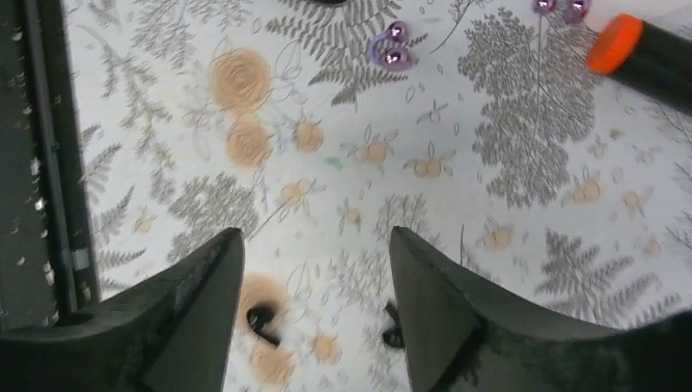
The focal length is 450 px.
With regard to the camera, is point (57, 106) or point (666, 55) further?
point (57, 106)

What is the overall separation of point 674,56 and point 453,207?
0.140 m

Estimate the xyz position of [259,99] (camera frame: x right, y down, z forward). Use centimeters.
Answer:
(-5.5, -6.2, 28.2)

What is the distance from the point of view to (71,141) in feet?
0.949

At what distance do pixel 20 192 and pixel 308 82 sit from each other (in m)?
0.212

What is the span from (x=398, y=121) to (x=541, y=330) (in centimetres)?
22.4

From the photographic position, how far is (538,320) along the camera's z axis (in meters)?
0.075

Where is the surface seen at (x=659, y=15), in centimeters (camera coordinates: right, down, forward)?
(18.3, -10.7, 26.9)

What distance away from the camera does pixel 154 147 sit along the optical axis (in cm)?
28.8

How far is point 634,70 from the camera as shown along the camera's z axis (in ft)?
0.814

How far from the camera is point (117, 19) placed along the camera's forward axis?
0.279 meters

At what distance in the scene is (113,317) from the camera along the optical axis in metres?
0.074

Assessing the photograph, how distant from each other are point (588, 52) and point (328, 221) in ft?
0.612

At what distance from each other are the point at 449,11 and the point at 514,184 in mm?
113

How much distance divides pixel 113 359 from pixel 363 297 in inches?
9.62

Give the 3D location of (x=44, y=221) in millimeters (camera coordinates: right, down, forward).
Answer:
(-208, 18, 295)

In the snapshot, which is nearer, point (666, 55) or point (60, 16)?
point (666, 55)

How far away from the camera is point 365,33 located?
276mm

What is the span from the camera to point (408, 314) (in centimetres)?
12.5

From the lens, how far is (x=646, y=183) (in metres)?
0.281
